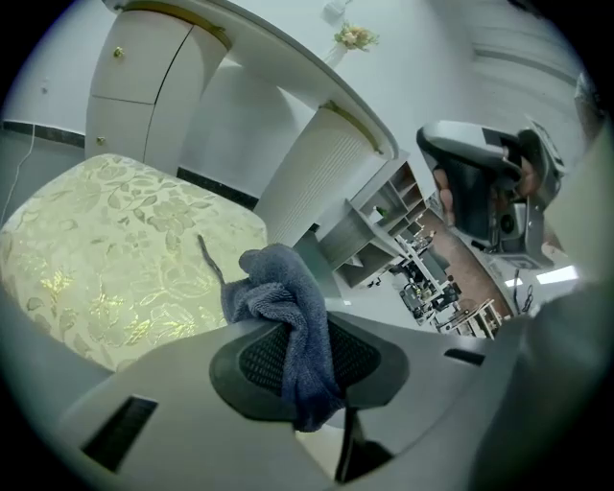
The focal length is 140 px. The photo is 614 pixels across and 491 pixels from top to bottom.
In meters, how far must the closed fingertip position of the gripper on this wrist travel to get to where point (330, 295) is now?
0.873

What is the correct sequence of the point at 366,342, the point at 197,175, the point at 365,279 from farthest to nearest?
the point at 365,279
the point at 197,175
the point at 366,342

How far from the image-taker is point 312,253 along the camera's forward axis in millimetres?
1158

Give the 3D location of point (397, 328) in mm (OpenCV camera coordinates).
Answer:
(53, 49, 69)

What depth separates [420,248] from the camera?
3154 millimetres

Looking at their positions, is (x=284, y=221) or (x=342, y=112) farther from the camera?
(x=284, y=221)

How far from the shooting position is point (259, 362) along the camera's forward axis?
6.5cm

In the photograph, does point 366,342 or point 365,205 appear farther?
point 365,205

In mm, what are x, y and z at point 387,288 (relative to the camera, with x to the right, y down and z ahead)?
(1519, 834, 2443)

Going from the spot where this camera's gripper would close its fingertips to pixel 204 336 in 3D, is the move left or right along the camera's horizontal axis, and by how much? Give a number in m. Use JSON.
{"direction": "left", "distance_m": 0.064}

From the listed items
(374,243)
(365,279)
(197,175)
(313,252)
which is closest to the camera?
(197,175)

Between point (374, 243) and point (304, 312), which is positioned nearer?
point (304, 312)

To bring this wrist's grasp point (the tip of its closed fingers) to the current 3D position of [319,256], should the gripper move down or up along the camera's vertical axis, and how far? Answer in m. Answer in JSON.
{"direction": "down", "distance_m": 0.053}

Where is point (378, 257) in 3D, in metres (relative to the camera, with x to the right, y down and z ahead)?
(0.807, 0.153, 1.509)

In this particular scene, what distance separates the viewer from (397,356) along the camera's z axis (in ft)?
0.156

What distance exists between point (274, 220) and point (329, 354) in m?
0.573

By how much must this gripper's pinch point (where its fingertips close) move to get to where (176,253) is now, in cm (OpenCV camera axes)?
(-13.2, -4.4, 0.1)

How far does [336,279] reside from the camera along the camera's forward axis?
5.288 ft

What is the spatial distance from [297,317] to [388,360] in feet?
0.193

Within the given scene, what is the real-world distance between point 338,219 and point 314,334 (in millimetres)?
1332

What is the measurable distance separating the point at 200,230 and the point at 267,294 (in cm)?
12.0

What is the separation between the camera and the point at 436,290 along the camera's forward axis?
249.6 cm

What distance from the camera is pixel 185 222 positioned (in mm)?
137

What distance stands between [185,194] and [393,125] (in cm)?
128.8

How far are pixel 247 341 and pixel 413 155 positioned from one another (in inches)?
63.67

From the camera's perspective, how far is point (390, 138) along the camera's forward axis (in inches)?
13.95

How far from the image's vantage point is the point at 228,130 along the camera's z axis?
0.619 meters
